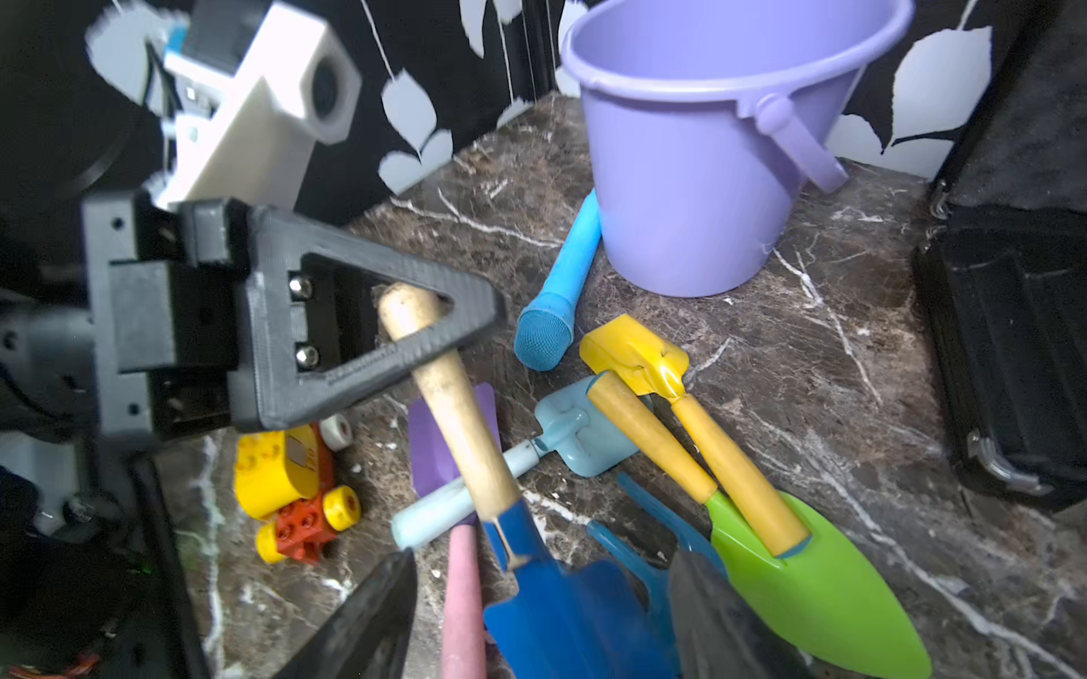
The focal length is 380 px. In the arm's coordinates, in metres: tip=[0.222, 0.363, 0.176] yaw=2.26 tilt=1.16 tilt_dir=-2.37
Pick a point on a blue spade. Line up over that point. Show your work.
Blue spade: at (565, 610)
Spot straight below the gripper: (565, 600)
Offset right in the image ≈ -0.001 m
Offset up in the image ≈ -0.002 m
Image right, in the arm's axes = (cos(yaw), sin(yaw)) = (cos(2.26), sin(2.26)) = (-0.636, 0.772)
Image up, in the arm's axes = (-sin(yaw), cos(yaw)) = (-0.772, -0.636)
Move = offset right * image right + offset up * image up = -0.001 * (-0.636, 0.772) + (-0.002) * (-0.772, -0.636) = (0.002, 0.001) m
Target = tip + move = (0.222, 0.363) + (0.002, 0.001) = (0.224, 0.364) m
Length of the move = sqrt(0.002^2 + 0.001^2) = 0.002 m
Lined up before the move (within 0.02 m)? 0.002 < 0.02, so yes
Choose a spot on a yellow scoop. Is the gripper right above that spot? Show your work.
Yellow scoop: at (636, 352)
Spot straight below the gripper: (565, 600)
Offset right in the image ≈ 0.051 m
Offset up in the image ≈ 0.168 m
Image right, in the arm's axes = (cos(yaw), sin(yaw)) = (cos(2.26), sin(2.26)) = (-0.636, 0.772)
Image up, in the arm's axes = (-sin(yaw), cos(yaw)) = (-0.772, -0.636)
Move = offset right * image right + offset up * image up = 0.051 * (-0.636, 0.772) + 0.168 * (-0.772, -0.636) = (-0.162, -0.067) m
Target = tip + move = (0.222, 0.363) + (-0.162, -0.067) = (0.060, 0.296) m
Length of the move = sqrt((-0.162)^2 + (-0.067)^2) = 0.175 m
Lined up (within 0.02 m)? 0.175 >= 0.02, so no
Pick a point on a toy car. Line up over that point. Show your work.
Toy car: at (289, 488)
Spot straight below the gripper: (565, 600)
Offset right in the image ≈ -0.185 m
Offset up in the image ≈ 0.068 m
Image right, in the arm's axes = (cos(yaw), sin(yaw)) = (cos(2.26), sin(2.26)) = (-0.636, 0.772)
Image up, in the arm's axes = (-sin(yaw), cos(yaw)) = (-0.772, -0.636)
Move = offset right * image right + offset up * image up = -0.185 * (-0.636, 0.772) + 0.068 * (-0.772, -0.636) = (0.065, -0.186) m
Target = tip + move = (0.222, 0.363) + (0.065, -0.186) = (0.287, 0.177) m
Length of the move = sqrt(0.065^2 + (-0.186)^2) = 0.197 m
Lined up before the move (within 0.02 m)? 0.197 >= 0.02, so no
